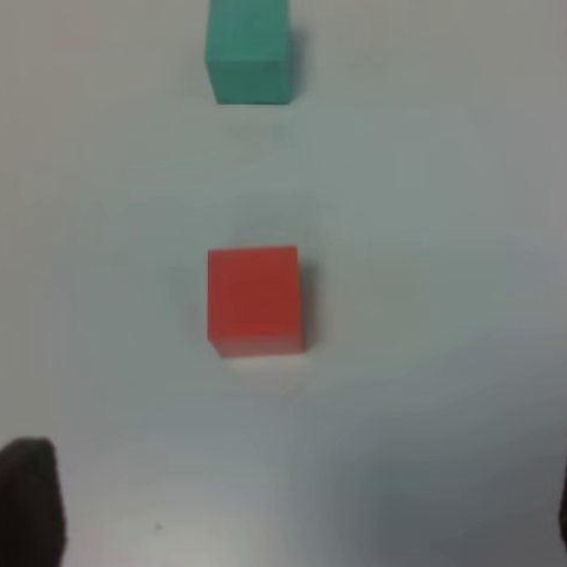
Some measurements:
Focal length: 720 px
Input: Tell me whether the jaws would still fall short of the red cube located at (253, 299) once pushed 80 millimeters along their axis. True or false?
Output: true
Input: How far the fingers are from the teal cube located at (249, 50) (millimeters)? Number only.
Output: 280
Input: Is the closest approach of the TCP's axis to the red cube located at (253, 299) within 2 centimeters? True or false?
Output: false
